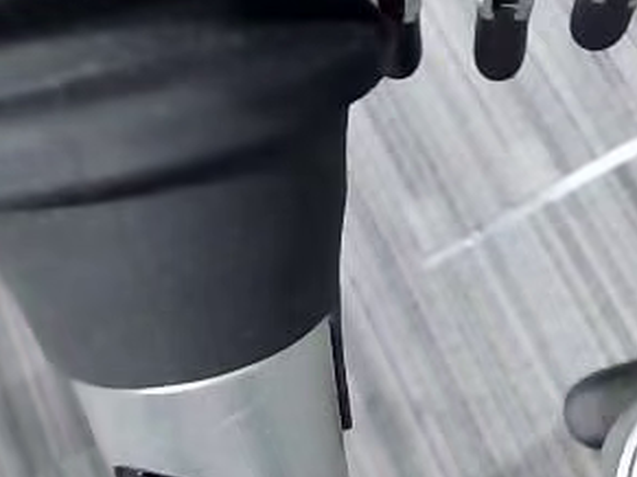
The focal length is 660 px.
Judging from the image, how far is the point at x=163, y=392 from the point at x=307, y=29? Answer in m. 0.035 m
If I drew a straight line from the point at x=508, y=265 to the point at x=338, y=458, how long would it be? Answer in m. 0.515 m
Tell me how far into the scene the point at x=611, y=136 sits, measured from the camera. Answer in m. 0.545 m
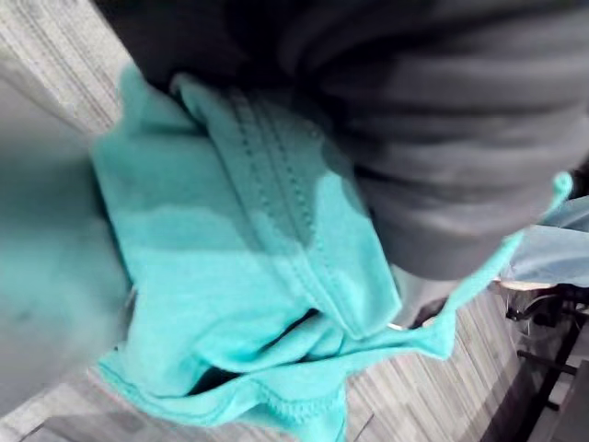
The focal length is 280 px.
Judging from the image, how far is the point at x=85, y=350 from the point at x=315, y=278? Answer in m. 0.051 m
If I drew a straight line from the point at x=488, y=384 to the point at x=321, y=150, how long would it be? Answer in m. 1.461 m
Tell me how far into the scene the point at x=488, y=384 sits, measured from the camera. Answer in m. 1.126 m
